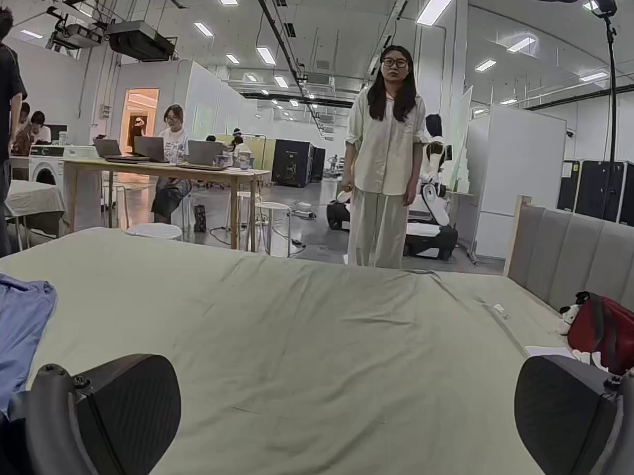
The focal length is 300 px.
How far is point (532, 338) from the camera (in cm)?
69.3
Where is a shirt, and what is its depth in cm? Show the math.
Pixel: (383, 164)
Edge pixels: (377, 193), (389, 97)
Size in pixels = √((389 - 377)² + (193 - 97)²) = 97 px
Actual size ≈ 54.7 cm
Distance = focal length · actual size / size in pixels = 300 · 54.7 / 97 = 169.2 cm
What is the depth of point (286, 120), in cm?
808.6
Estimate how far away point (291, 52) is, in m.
7.593
